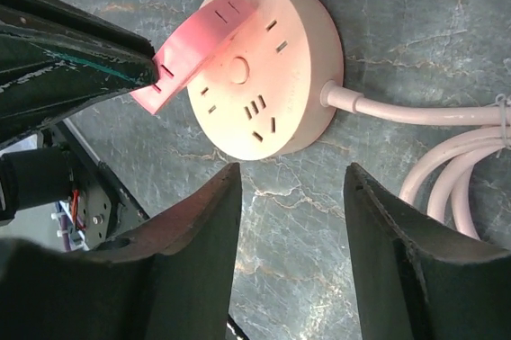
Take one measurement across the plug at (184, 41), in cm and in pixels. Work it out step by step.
Real size: about 1.7 cm
Edge pixels: (174, 31), (204, 60)
Size in the image = sqrt((204 - 174)^2 + (60 - 31)^2) = 42 px
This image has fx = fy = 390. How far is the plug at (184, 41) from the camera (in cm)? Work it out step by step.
Depth = focal length * real size / size in the image = 390 * 1.7 / 42 = 15.8 cm
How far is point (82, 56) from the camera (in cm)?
14.9
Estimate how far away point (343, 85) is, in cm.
20.7
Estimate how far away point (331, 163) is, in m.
0.218
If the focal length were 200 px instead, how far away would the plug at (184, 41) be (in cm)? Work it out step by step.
Depth = focal length * real size / size in the image = 200 * 1.7 / 42 = 8.1 cm
